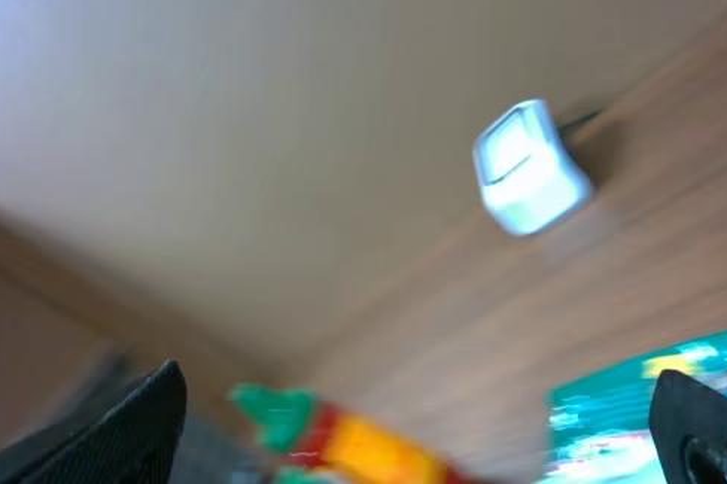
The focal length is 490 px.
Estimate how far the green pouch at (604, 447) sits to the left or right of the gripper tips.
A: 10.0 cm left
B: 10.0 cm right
B
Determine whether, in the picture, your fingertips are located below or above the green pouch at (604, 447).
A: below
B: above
B
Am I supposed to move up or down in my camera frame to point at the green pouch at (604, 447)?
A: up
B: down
B
